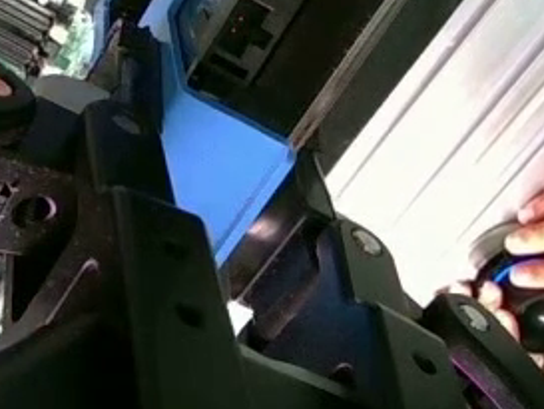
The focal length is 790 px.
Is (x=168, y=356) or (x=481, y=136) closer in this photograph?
(x=168, y=356)

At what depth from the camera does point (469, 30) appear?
431mm

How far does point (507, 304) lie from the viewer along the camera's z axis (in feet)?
1.558

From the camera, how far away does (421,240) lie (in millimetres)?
498

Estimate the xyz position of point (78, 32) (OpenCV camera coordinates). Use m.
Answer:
(-0.098, -0.087, 0.389)

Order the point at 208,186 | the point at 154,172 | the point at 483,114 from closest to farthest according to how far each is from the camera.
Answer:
the point at 154,172, the point at 208,186, the point at 483,114

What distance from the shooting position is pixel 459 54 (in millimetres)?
438

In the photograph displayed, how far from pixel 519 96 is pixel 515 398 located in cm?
36.6

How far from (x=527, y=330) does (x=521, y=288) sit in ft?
0.079

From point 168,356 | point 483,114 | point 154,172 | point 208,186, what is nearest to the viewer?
point 168,356

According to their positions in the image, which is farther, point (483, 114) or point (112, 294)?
point (483, 114)

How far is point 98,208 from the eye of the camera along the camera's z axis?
96mm

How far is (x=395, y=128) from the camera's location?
0.457 meters

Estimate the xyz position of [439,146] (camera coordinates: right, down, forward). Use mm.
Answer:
(94, -34, 466)

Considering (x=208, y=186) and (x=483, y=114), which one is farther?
(x=483, y=114)

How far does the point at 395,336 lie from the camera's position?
101 millimetres

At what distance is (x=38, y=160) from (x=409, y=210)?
15.60 inches

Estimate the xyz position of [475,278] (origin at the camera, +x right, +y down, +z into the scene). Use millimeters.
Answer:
(120, 43, 496)

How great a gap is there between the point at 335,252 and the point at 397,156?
35.1 cm

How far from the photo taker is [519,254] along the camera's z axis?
47.8 cm

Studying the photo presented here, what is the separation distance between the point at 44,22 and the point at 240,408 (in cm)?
34.2

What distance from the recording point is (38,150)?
10.8 centimetres

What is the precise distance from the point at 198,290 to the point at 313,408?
19mm
